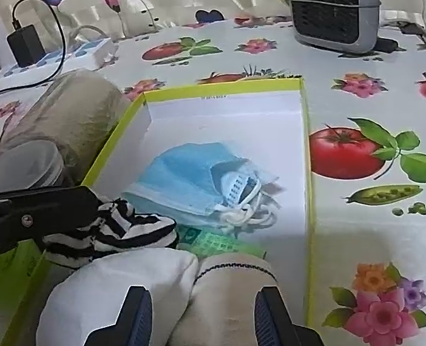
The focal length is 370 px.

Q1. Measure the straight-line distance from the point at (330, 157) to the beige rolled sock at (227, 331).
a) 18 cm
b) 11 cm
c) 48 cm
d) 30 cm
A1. a

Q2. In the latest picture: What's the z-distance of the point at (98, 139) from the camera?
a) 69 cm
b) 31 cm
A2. b

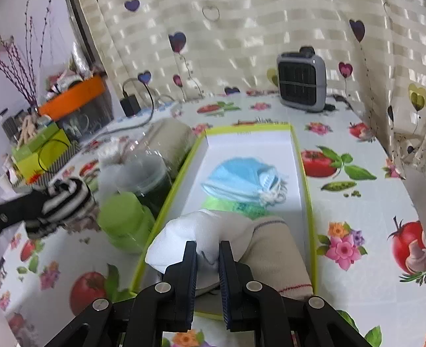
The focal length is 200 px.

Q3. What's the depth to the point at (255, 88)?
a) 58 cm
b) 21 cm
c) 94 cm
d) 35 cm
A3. a

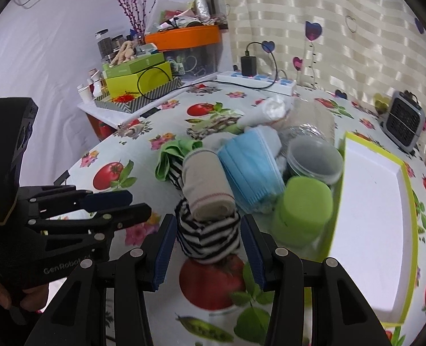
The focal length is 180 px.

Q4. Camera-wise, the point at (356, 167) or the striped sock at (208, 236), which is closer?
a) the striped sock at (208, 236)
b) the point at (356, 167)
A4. a

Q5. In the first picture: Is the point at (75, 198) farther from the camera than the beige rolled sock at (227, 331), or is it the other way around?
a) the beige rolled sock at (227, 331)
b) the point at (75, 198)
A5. b

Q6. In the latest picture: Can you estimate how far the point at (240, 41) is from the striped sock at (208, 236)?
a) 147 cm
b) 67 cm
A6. b

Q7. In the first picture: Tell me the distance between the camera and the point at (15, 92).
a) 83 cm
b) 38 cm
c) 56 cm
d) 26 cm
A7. c

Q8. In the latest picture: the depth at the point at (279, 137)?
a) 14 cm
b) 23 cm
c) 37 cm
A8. b

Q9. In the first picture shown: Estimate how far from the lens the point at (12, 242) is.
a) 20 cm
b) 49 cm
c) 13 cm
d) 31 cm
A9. c

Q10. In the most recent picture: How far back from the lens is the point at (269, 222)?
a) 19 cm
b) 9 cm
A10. a

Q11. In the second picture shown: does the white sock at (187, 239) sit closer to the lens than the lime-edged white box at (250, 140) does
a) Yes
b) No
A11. a

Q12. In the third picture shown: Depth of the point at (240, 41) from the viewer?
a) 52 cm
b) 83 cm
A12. a

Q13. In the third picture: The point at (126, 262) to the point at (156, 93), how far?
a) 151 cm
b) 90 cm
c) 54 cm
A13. c

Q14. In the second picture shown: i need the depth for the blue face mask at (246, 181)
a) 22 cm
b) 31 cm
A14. a

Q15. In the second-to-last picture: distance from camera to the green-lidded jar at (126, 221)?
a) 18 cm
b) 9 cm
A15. a

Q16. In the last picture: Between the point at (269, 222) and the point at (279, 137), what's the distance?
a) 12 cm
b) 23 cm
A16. a

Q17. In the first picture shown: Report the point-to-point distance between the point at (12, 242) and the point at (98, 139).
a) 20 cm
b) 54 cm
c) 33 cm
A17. a

